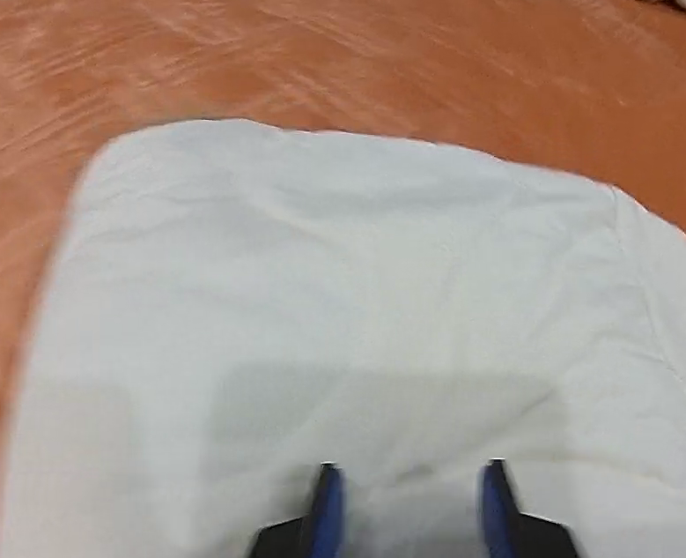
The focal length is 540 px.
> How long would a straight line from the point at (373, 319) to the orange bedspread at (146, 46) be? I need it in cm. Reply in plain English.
My estimate is 35.0 cm.
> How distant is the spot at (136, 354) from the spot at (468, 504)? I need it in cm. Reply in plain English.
approx 9.6 cm
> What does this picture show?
A piece of white cloth lies on an orange-brown surface, with the two dark fingers of a gripper over it.
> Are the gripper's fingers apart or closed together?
They are apart.
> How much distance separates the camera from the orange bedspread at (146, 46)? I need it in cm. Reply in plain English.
It's about 38.8 cm away.
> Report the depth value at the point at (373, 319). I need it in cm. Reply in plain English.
About 15.2 cm.
